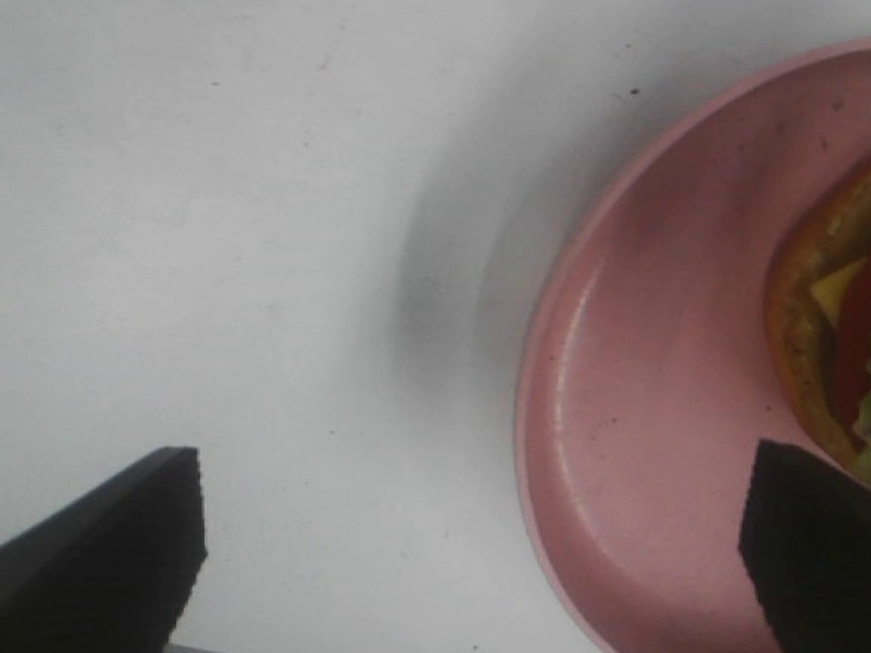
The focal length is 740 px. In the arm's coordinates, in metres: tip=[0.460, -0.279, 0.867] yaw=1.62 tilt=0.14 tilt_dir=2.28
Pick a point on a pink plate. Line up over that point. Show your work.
Pink plate: pixel (649, 394)
Going straight down, the gripper lands at: (426, 308)
Gap right in the picture ≈ 0.073 m
Gap up in the picture ≈ -0.030 m
Picture right, in the arm's axes = (cos(yaw), sin(yaw)) = (cos(1.62), sin(1.62)) = (-0.049, 0.999)
Picture up, in the arm's axes = (-sin(yaw), cos(yaw)) = (-0.999, -0.049)
Move = gap right * picture right + gap up * picture up = 0.073 * (-0.049, 0.999) + (-0.030) * (-0.999, -0.049) = (0.026, 0.074) m
New position = tip + move = (0.460, -0.279) + (0.026, 0.074) = (0.486, -0.205) m
Length of the move = sqrt(0.026^2 + 0.074^2) = 0.078 m
Lined up before moving (within 0.02 m)? 0.078 >= 0.02, so no
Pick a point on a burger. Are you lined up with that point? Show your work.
Burger: pixel (856, 295)
Going straight down, the gripper lands at: (426, 308)
Gap right in the picture ≈ 0.105 m
Gap up in the picture ≈ 0.016 m
Picture right, in the arm's axes = (cos(yaw), sin(yaw)) = (cos(1.62), sin(1.62)) = (-0.049, 0.999)
Picture up, in the arm's axes = (-sin(yaw), cos(yaw)) = (-0.999, -0.049)
Move = gap right * picture right + gap up * picture up = 0.105 * (-0.049, 0.999) + 0.016 * (-0.999, -0.049) = (-0.021, 0.104) m
New position = tip + move = (0.460, -0.279) + (-0.021, 0.104) = (0.439, -0.175) m
Length of the move = sqrt((-0.021)^2 + 0.104^2) = 0.106 m
Lined up (within 0.02 m)? 0.106 >= 0.02, so no
